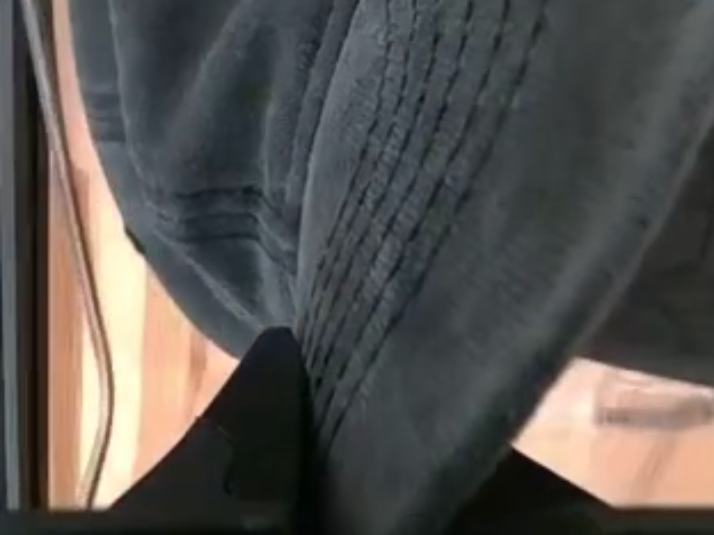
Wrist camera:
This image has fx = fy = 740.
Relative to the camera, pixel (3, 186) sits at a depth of 26 cm.
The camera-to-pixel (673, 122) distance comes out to 7 cm.
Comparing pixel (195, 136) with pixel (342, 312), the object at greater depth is pixel (195, 136).
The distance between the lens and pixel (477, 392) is 7 cm.
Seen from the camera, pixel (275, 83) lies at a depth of 13 cm.
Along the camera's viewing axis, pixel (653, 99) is 7 cm out.
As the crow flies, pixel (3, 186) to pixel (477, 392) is 24 cm.
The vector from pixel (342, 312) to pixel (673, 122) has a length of 4 cm.
